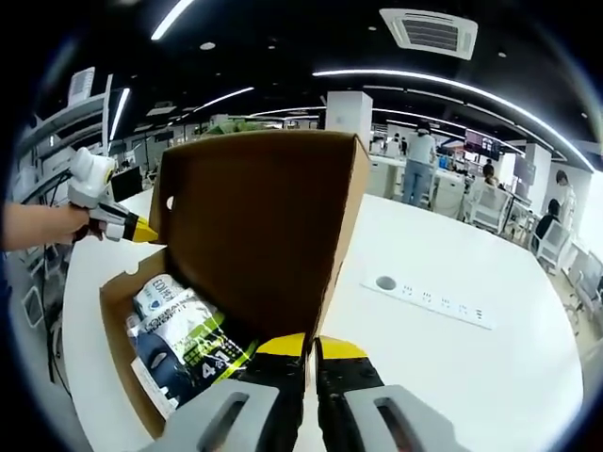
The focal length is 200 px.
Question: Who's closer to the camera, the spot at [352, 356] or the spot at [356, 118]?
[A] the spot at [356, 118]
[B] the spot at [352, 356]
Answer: B

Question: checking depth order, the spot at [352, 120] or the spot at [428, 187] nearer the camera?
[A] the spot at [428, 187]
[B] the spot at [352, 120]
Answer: A

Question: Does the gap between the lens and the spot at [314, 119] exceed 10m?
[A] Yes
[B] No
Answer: B

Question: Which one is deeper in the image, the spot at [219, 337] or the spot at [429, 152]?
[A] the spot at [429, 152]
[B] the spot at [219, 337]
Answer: A

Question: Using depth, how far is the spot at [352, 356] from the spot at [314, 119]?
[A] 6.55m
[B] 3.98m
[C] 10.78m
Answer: A

